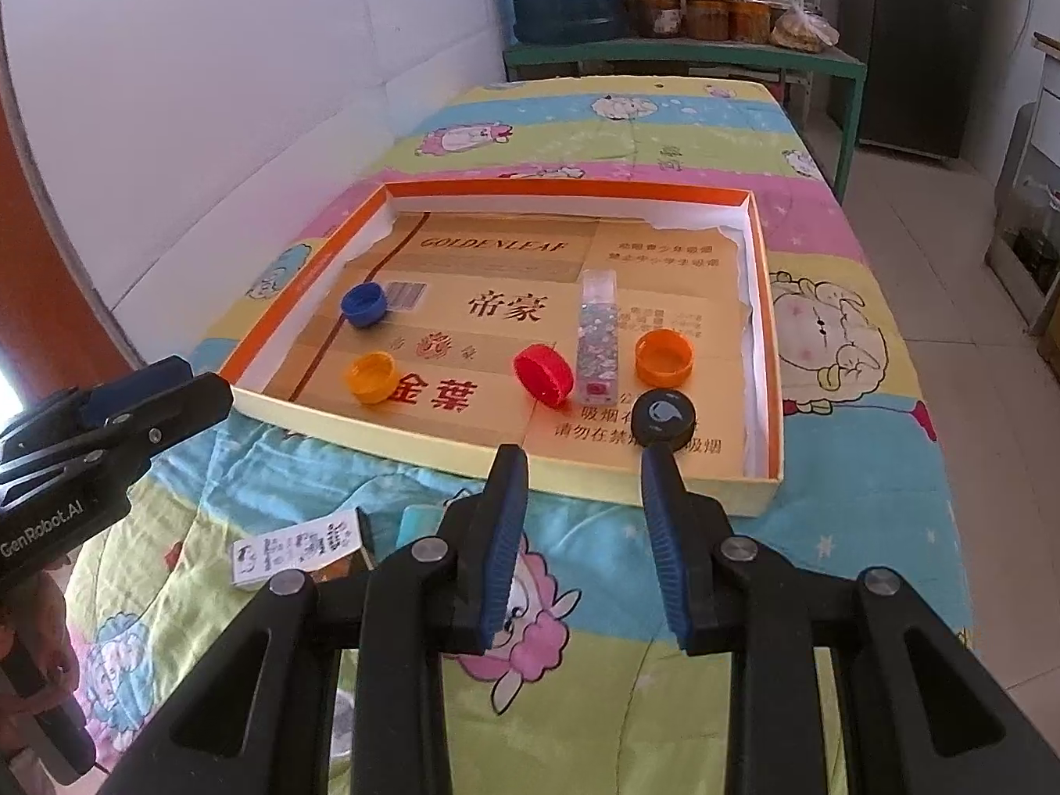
Question: Which one is farther, camera-wise: the black cap near <664, 417> or the blue cap near <365, 304>? Use a full sentence.
Answer: Between the black cap near <664, 417> and the blue cap near <365, 304>, the greater distance from the camera belongs to the blue cap.

Question: Kindly provide the distance between the red cap near <543, 371> and the blue cap near <365, 304>. A rough figure will do. Use a full sentence.
Answer: A straight line from the red cap near <543, 371> to the blue cap near <365, 304> would be 0.15 m long.

Question: How far into the scene is the red cap near <543, 371>, counting from the camera? A rough figure will do. Use a full sentence.
Answer: The estimated depth of the red cap near <543, 371> from the camera is 0.22 m.

Question: Not the length, the width: how wide is the red cap near <543, 371>? A rough figure will do. Use a full sentence.
Answer: A grasp on the red cap near <543, 371> requires a jaw opening of about 0.03 m.

